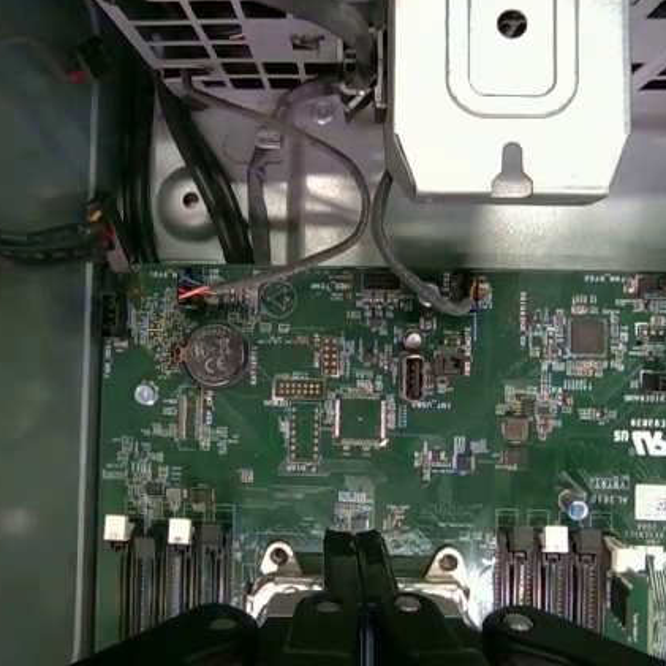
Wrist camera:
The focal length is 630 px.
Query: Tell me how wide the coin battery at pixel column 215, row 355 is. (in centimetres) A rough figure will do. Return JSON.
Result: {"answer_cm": 2}
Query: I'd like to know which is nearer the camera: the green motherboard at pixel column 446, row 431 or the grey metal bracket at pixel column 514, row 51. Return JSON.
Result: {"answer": "grey metal bracket"}
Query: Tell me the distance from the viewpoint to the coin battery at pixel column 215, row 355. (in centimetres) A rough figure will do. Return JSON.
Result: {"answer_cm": 21}
